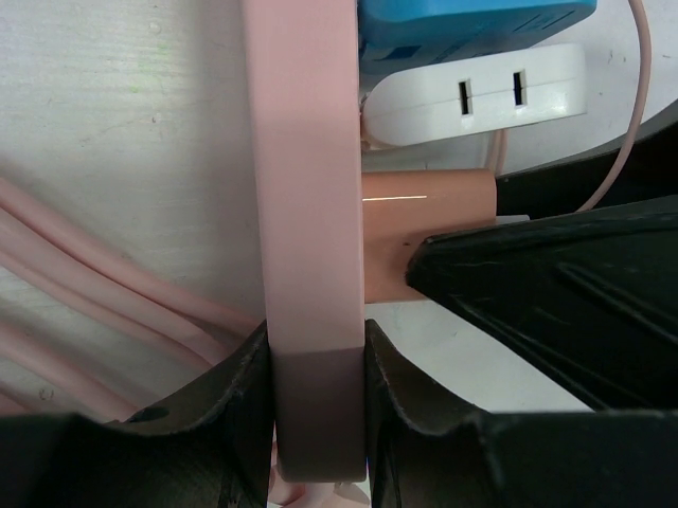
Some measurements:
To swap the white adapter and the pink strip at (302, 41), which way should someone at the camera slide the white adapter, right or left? left
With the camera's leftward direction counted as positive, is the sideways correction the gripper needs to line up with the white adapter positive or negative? negative
